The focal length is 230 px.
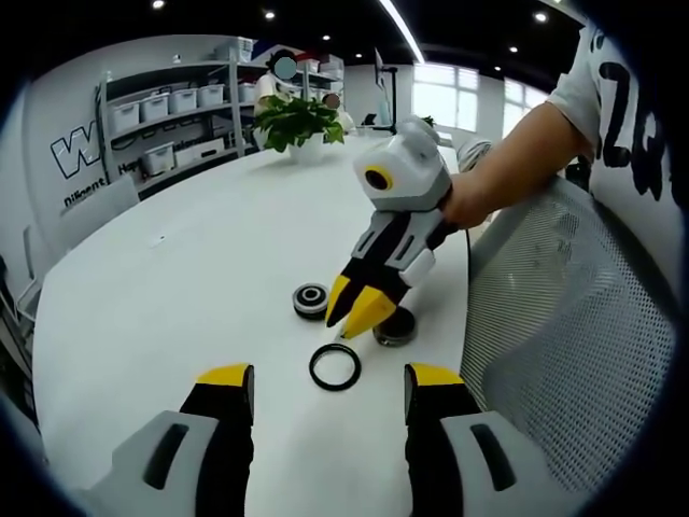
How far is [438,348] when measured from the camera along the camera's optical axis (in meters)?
0.203

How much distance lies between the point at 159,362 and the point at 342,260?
278 mm

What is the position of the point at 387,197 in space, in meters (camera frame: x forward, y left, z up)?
(0.203, -0.045, 0.061)

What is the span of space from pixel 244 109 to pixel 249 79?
458mm

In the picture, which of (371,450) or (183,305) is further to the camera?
(183,305)

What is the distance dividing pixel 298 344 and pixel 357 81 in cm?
567.5

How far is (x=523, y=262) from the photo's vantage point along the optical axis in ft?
0.724

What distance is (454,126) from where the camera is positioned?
394.9 cm

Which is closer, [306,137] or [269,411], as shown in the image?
[269,411]

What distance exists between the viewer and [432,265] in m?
0.180

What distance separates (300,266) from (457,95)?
5.565 m

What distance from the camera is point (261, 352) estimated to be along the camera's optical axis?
0.204 m

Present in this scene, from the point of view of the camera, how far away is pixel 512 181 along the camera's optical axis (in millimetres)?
197

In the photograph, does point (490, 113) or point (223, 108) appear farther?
point (490, 113)

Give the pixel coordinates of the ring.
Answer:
(335, 367)

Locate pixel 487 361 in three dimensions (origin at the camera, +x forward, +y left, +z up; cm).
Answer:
(20.0, -16.7, -11.2)

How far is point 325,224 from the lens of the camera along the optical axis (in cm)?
41.3

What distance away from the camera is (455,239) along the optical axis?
0.369 meters
